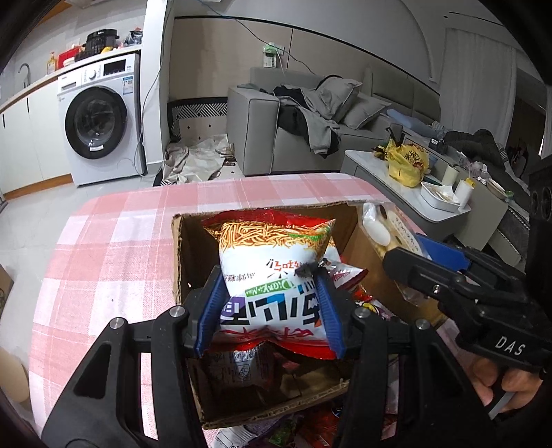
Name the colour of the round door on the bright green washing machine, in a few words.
The machine is white; its door is black.

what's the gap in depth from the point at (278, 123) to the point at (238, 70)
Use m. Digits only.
0.485

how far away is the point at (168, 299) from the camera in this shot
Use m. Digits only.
0.270

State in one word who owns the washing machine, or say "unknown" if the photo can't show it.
Unknown

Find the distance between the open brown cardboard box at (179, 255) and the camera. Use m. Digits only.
0.179

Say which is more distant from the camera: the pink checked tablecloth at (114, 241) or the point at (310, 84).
point at (310, 84)

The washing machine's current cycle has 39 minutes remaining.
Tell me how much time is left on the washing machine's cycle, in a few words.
39 minutes

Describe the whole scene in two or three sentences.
A black gripper holds a colourful plastic package over an open cardboard box on a table with a pink checked cloth. More packages are in and around the box. Behind the table are a grey sofa with clothes and cushions on it, and a white washing machine on the left.

